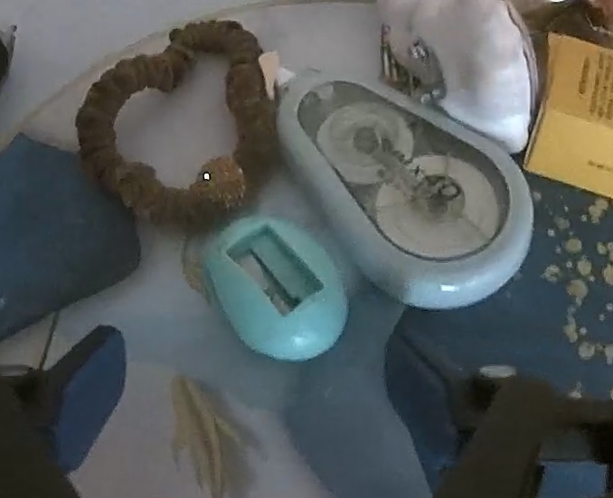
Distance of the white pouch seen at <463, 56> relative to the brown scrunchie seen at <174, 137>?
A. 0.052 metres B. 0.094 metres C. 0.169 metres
B.
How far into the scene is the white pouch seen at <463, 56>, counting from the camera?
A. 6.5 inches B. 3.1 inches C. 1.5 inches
A.
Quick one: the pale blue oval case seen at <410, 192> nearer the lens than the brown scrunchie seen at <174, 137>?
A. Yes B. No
A.
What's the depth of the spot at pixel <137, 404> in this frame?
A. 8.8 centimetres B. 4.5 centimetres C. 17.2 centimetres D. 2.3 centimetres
C.
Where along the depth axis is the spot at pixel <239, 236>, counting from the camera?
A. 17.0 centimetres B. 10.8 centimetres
A.
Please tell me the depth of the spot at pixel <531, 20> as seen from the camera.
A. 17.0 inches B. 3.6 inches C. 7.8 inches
C.
